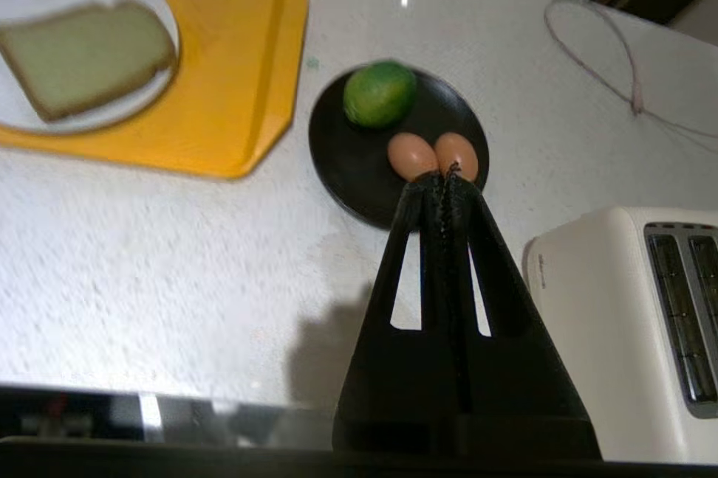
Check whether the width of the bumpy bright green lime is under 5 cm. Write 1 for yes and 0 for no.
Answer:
0
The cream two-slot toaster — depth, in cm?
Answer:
That's 35.4 cm.
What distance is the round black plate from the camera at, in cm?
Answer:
Looks like 49.4 cm.
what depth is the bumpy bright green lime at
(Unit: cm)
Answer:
It's roughly 46.6 cm from the lens.
